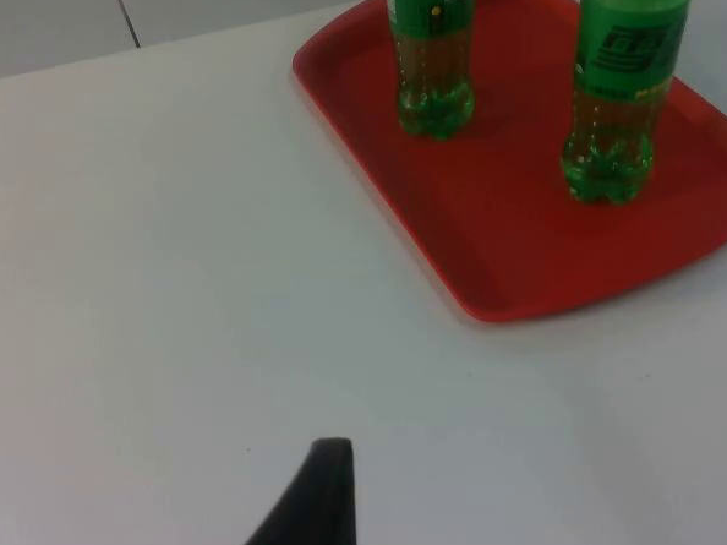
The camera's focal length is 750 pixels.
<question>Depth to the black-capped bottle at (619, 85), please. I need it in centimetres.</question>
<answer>45.3</answer>
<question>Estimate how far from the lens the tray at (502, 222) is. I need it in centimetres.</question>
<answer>52.9</answer>
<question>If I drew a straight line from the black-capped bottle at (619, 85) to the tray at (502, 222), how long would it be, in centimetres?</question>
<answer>12.1</answer>
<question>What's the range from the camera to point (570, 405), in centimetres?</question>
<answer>43.5</answer>
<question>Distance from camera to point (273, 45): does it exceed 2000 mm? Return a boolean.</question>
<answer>false</answer>
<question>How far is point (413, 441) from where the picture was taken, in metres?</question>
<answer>0.431</answer>
